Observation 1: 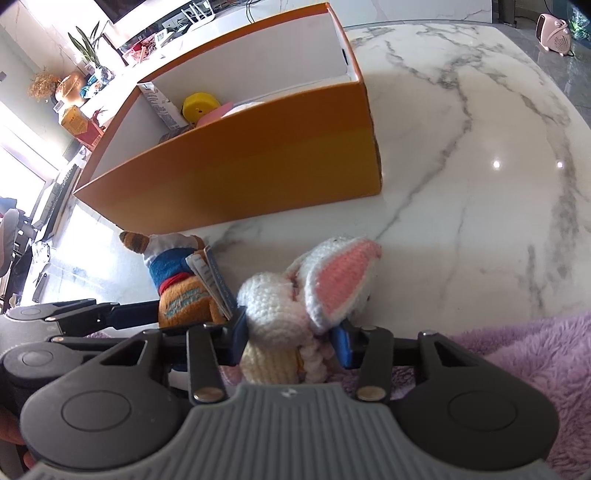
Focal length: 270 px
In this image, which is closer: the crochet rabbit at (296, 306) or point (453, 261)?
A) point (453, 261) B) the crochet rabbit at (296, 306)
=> B) the crochet rabbit at (296, 306)
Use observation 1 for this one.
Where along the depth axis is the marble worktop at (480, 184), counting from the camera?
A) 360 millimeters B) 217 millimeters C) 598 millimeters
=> B) 217 millimeters
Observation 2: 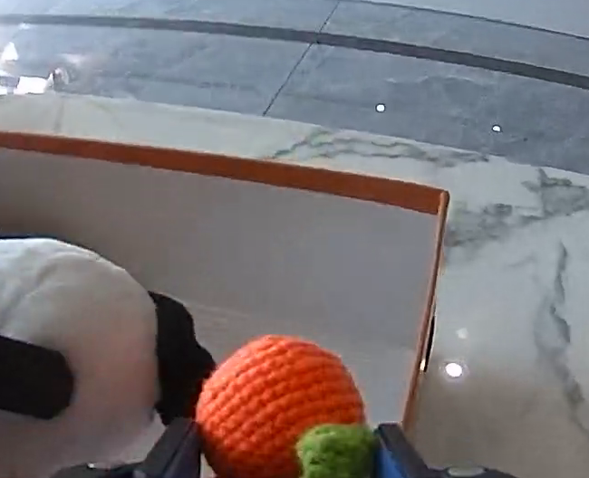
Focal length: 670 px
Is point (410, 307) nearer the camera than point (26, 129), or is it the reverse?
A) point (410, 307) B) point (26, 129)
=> A) point (410, 307)
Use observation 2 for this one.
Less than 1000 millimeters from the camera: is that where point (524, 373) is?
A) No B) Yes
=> B) Yes
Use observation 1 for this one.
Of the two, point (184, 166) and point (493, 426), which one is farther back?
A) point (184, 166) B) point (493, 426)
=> A) point (184, 166)
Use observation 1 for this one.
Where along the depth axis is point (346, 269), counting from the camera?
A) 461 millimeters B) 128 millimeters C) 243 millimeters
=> B) 128 millimeters
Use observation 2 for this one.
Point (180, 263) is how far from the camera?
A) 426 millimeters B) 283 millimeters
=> A) 426 millimeters
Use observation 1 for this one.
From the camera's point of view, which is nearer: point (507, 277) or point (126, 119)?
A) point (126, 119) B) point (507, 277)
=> B) point (507, 277)
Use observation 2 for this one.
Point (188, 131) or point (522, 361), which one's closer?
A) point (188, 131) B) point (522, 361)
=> B) point (522, 361)
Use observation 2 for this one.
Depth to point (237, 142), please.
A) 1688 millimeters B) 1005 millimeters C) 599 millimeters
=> C) 599 millimeters
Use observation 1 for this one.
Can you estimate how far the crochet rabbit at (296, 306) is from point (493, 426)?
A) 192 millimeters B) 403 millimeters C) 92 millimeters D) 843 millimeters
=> C) 92 millimeters
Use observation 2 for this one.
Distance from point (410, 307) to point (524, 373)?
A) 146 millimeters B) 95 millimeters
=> B) 95 millimeters
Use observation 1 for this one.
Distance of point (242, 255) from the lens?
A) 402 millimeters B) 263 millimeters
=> B) 263 millimeters
